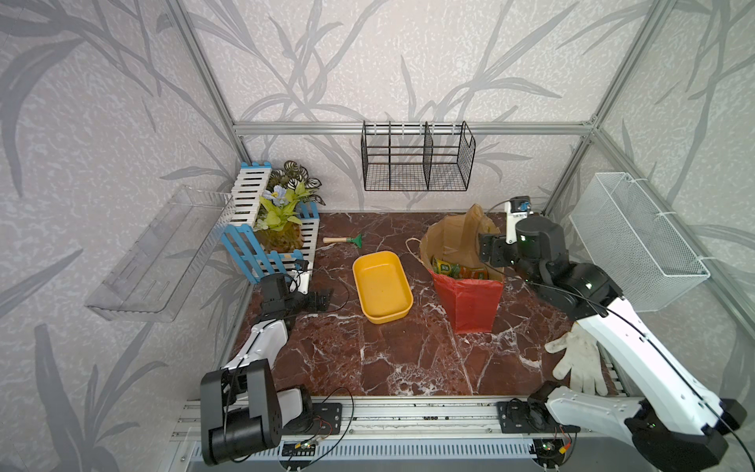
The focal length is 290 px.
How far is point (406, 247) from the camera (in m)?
0.880
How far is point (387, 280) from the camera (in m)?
1.021
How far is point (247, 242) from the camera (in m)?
0.850
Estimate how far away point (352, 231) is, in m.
1.175
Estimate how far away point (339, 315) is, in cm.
93.8
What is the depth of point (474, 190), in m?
1.201
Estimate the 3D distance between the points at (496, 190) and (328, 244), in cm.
72.3
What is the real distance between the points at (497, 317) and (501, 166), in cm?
56.6
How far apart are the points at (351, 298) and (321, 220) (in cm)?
39.3
